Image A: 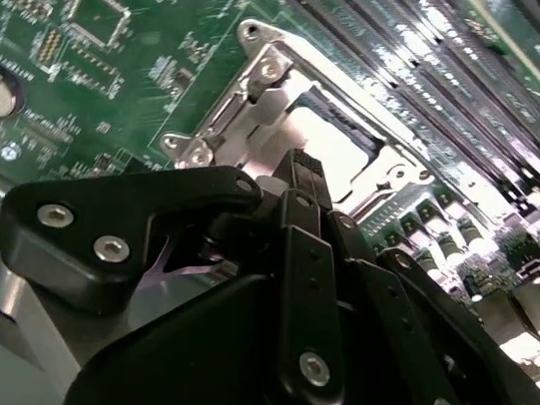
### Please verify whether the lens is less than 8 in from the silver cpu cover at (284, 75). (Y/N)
Y.

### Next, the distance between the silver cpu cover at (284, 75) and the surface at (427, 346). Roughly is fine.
Approximately 4 in.

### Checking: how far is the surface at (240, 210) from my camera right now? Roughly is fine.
Approximately 4 in.

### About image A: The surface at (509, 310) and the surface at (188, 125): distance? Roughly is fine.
Approximately 7 in.

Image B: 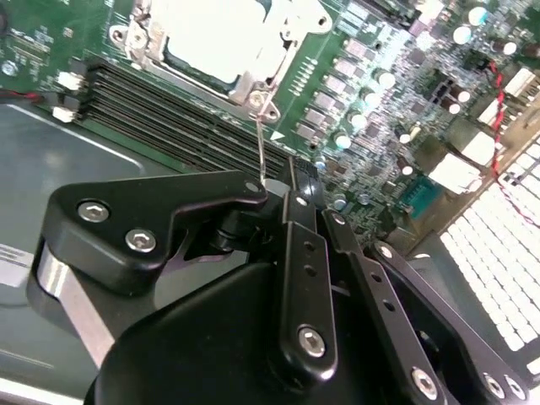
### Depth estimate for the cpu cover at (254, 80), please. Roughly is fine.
Approximately 7 in.

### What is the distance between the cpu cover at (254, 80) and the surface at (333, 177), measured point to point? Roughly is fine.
Approximately 3 in.

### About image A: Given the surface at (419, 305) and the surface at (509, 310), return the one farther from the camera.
The surface at (509, 310).

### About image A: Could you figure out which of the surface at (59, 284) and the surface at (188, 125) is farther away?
The surface at (188, 125).

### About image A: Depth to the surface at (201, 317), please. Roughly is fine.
Approximately 3 in.

